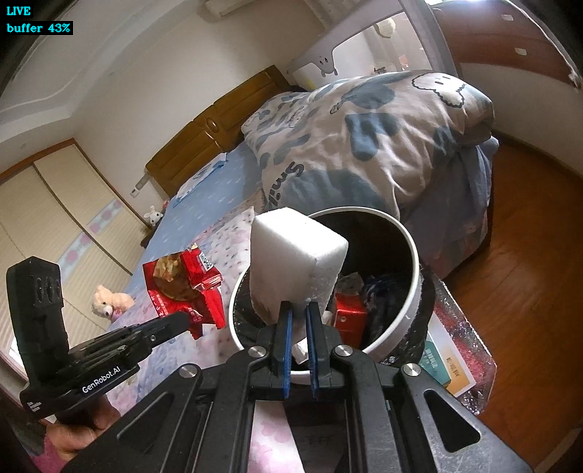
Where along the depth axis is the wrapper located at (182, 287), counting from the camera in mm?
168 mm
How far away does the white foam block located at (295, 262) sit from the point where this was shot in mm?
104 mm
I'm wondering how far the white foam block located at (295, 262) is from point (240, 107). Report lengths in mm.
2372 mm
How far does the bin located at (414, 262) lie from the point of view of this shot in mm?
163 mm
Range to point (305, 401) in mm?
179 mm
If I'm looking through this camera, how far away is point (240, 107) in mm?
1889 mm
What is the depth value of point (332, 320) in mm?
224 mm
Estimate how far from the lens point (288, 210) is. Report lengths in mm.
128 mm
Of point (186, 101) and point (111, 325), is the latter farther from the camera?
no
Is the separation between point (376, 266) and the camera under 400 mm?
yes
